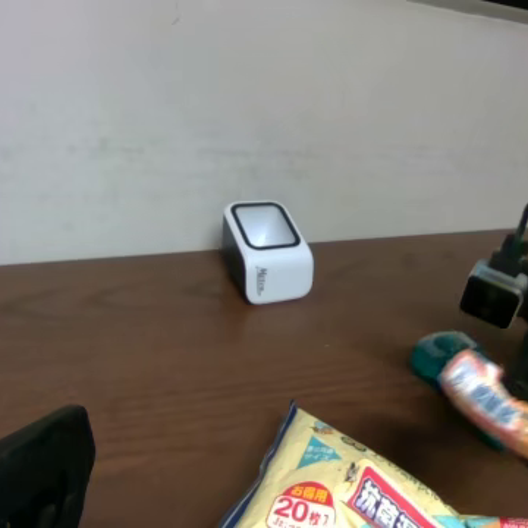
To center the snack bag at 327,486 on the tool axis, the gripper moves 0.008 m to the right and 0.179 m down.
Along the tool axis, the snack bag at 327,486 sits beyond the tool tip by 0.132 m.
